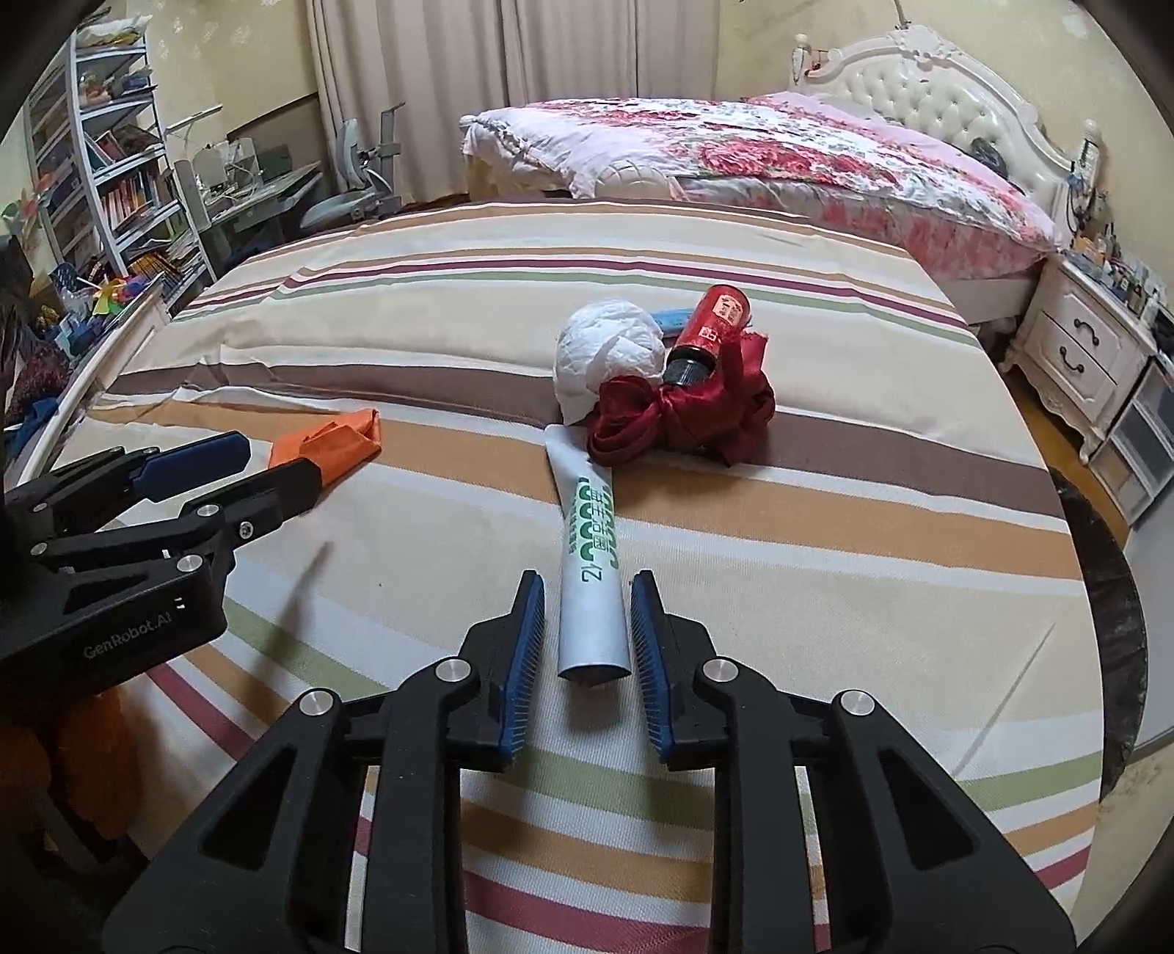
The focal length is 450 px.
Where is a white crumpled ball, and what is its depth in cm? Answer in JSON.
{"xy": [604, 352], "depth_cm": 14.8}
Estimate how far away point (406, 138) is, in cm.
191.1
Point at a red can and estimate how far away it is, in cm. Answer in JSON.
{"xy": [712, 323], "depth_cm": 17.1}
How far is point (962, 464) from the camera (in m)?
0.144
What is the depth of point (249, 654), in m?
0.116
